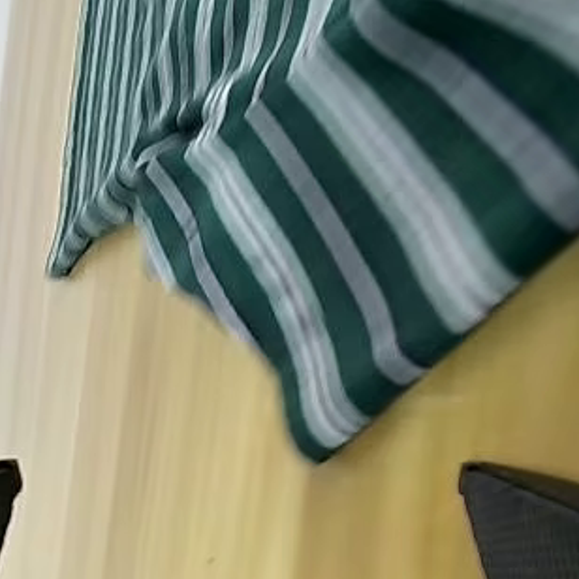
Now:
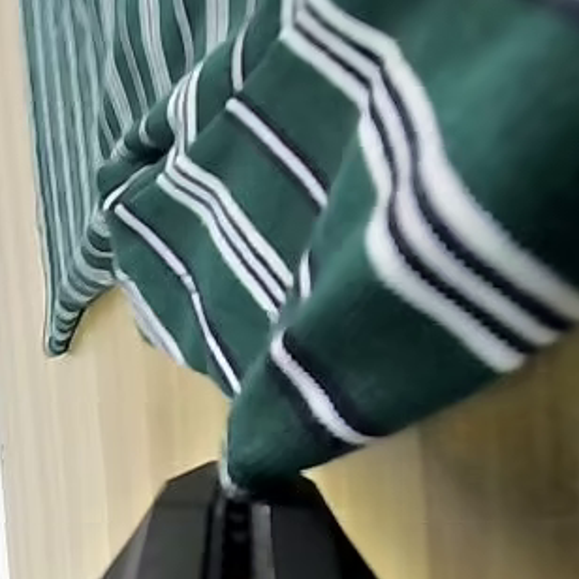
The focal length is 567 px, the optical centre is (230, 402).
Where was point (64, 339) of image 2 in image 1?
[68, 265]
